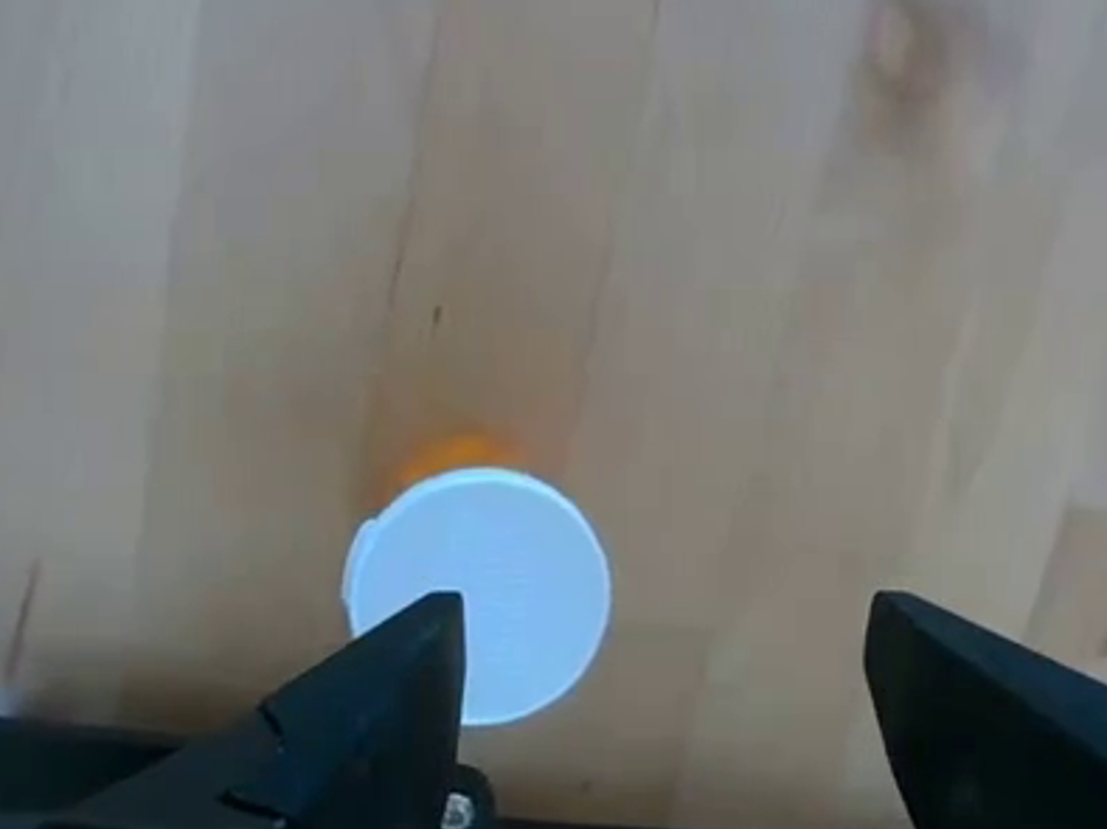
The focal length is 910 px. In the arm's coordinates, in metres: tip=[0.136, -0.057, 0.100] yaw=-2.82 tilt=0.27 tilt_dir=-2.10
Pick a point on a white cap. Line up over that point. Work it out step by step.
White cap: pixel (487, 535)
Spot straight below the gripper: (580, 545)
Error right in the image: about -0.016 m
Error up in the image: about 0.003 m
Image right, in the arm's axes = (cos(yaw), sin(yaw)) = (cos(-2.82), sin(-2.82)) = (-0.949, -0.316)
Image up, in the arm's axes = (-sin(yaw), cos(yaw)) = (0.316, -0.949)
Move = error right * image right + error up * image up = -0.016 * (-0.949, -0.316) + 0.003 * (0.316, -0.949) = (0.016, 0.002) m
Goal = tip + move = (0.136, -0.057) + (0.016, 0.002) = (0.152, -0.055) m
Length of the move = sqrt(0.016^2 + 0.002^2) = 0.016 m
Lined up before moving (within 0.02 m)? 0.016 < 0.02, so yes
